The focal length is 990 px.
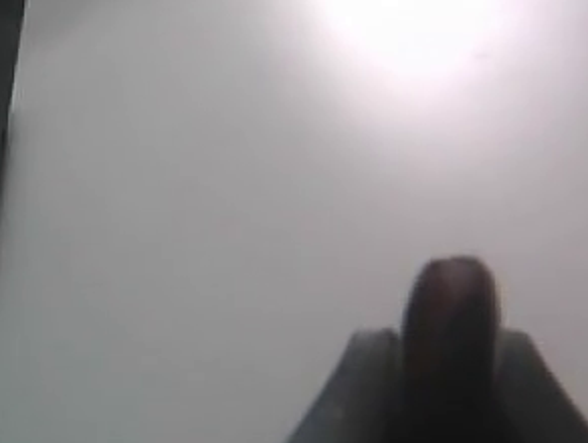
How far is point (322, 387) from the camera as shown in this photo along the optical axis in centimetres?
40.9

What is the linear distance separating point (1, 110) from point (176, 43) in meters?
0.145

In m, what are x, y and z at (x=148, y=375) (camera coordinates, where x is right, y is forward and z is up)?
(-0.063, 0.466, -0.068)

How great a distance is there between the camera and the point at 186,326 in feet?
1.561

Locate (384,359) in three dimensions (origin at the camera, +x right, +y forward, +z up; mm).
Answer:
(10, 108, -15)

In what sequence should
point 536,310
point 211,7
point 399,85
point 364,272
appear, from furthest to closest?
point 211,7 → point 399,85 → point 364,272 → point 536,310

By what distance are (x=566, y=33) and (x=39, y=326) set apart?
0.999ft

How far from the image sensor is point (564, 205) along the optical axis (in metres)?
0.413

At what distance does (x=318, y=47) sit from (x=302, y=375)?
23.9cm

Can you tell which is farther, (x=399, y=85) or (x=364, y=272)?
(x=399, y=85)

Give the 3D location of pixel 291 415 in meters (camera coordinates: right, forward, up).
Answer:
(0.000, 0.408, -0.077)

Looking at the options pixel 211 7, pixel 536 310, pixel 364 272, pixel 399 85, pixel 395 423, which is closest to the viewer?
pixel 395 423

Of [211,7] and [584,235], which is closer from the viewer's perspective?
[584,235]

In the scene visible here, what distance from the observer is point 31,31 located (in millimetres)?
796

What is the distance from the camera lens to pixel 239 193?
0.527 meters

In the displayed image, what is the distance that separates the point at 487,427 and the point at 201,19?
24.38 inches

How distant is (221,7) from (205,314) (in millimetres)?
281

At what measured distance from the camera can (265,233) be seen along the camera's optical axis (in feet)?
1.618

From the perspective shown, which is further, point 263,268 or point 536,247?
point 263,268

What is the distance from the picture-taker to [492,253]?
414mm

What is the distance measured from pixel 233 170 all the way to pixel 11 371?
144 mm

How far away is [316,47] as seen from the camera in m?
0.592

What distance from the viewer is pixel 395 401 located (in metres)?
0.098
